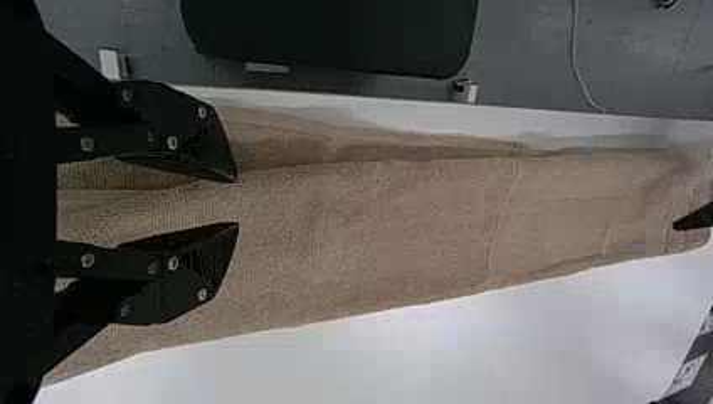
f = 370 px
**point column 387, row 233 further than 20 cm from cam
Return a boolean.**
true

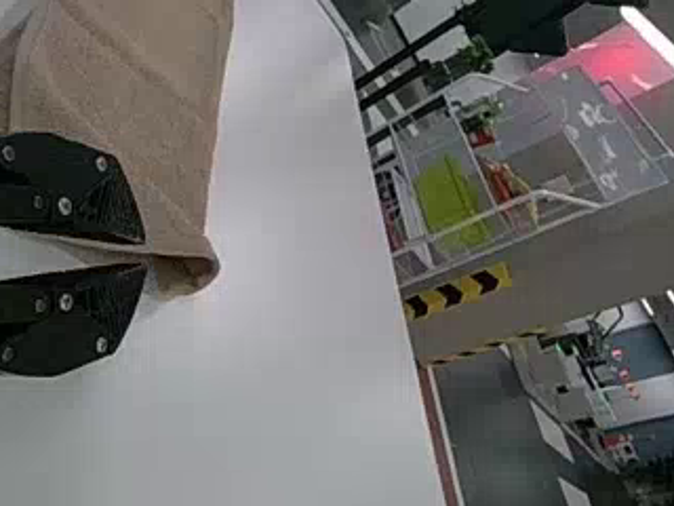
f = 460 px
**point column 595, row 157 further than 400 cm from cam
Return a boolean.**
false

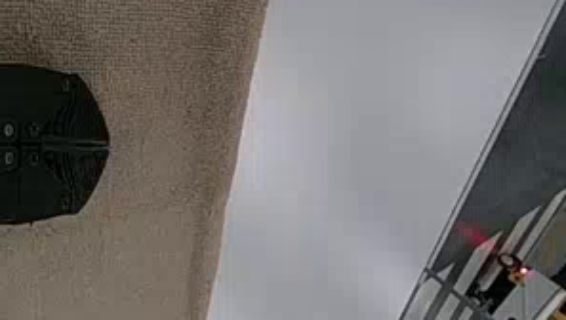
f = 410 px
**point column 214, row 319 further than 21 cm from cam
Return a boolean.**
true

